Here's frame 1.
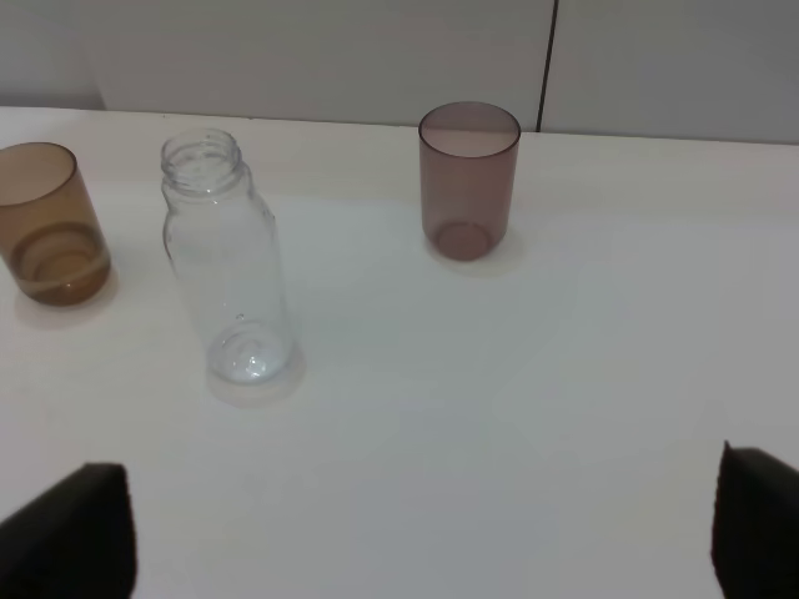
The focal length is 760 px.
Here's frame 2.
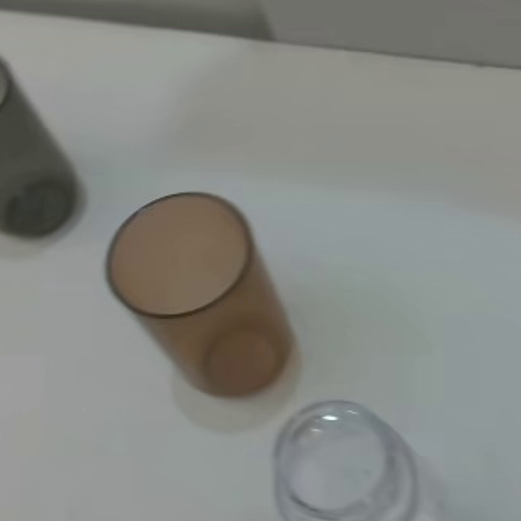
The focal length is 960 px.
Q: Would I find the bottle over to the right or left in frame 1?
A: left
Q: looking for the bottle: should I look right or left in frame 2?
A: right
